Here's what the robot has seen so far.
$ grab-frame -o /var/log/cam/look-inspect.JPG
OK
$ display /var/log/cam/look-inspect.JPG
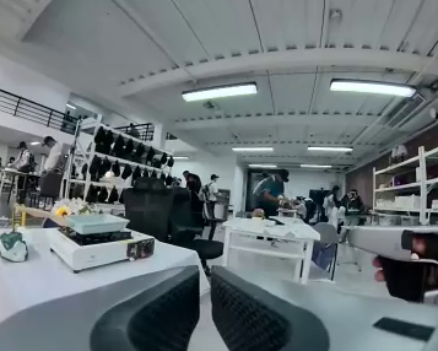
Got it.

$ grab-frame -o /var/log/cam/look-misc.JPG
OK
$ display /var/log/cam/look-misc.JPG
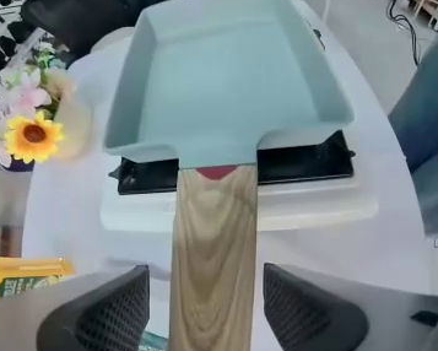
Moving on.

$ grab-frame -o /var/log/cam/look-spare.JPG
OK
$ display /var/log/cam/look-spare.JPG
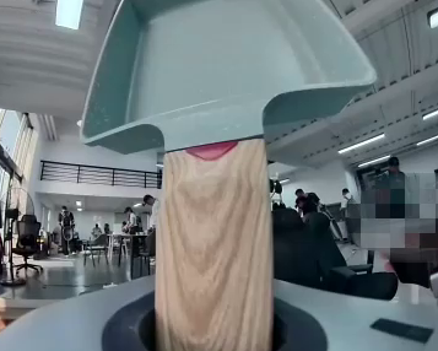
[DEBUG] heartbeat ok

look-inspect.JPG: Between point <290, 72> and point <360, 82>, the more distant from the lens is point <290, 72>.
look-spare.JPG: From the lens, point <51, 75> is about 1.61 m away.
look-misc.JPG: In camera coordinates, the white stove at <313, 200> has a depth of 0.14 m.
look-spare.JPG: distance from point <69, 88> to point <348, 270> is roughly 3.40 m
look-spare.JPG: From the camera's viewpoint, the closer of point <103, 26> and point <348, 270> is point <348, 270>.
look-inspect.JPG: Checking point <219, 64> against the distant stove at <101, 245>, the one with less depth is the distant stove at <101, 245>.
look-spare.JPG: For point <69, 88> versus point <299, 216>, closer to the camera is point <299, 216>.
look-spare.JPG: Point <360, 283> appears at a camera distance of 1.19 m.
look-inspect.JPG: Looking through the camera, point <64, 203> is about 0.74 m away.
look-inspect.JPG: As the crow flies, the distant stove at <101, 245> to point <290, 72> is 2.98 m.
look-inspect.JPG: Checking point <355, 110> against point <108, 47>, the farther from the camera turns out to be point <355, 110>.
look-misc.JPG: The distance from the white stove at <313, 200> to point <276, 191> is 0.03 m.
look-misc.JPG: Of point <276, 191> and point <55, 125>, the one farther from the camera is point <55, 125>.
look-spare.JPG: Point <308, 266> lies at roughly 1.25 m from the camera.
